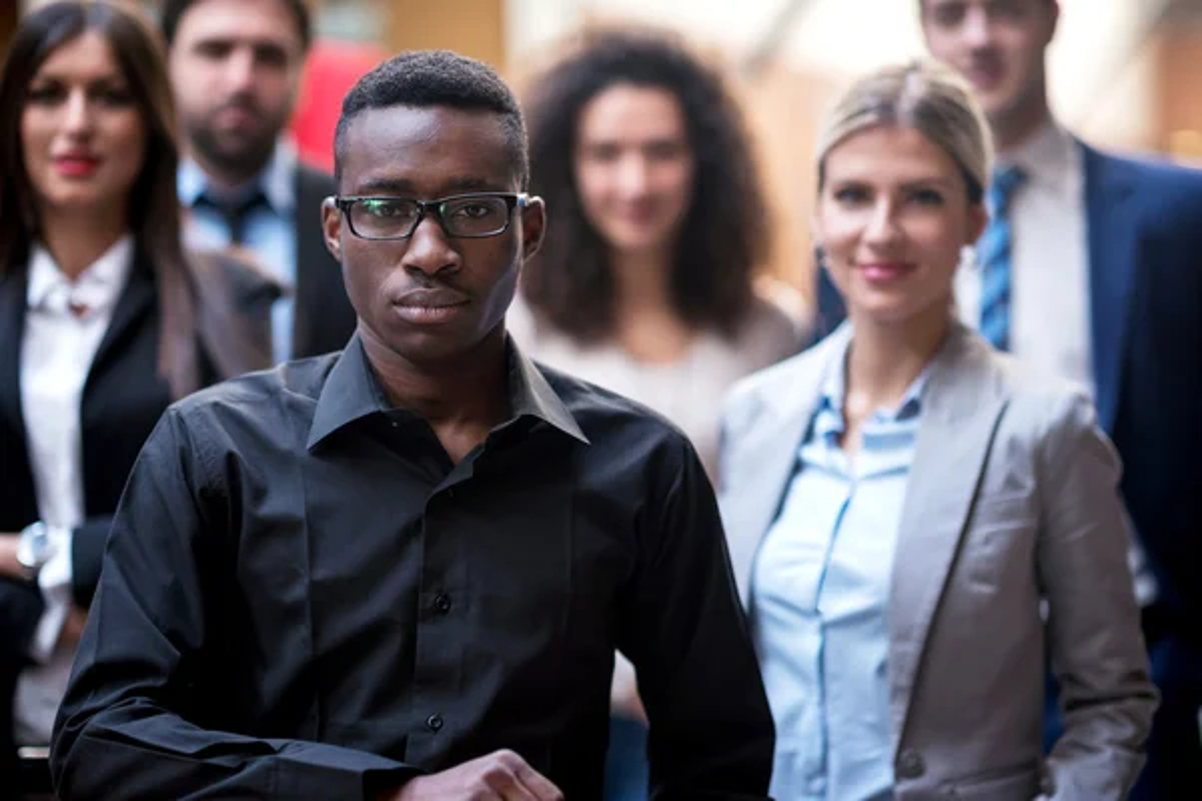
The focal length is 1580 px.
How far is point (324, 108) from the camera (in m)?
4.406
